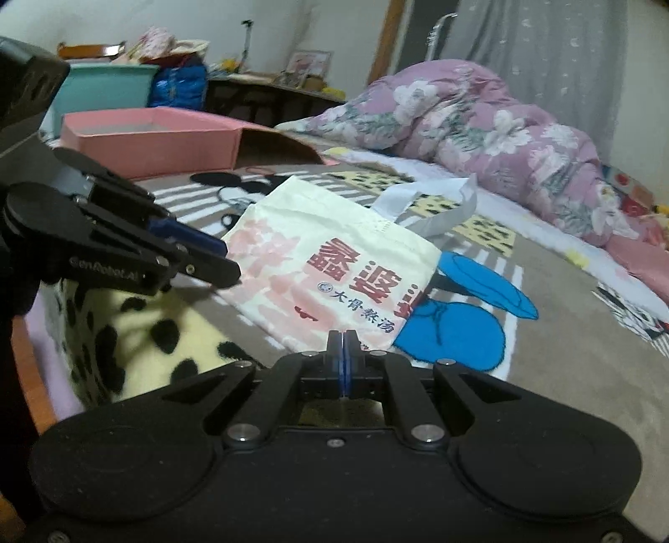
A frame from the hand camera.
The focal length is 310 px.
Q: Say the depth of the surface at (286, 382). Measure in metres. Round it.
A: 0.08 metres
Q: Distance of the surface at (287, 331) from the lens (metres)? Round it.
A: 0.17 metres
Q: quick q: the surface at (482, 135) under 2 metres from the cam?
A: yep
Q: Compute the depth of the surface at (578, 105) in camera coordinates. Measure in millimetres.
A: 1170 millimetres
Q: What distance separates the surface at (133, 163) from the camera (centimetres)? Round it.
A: 28 centimetres
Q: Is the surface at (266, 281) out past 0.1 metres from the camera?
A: yep
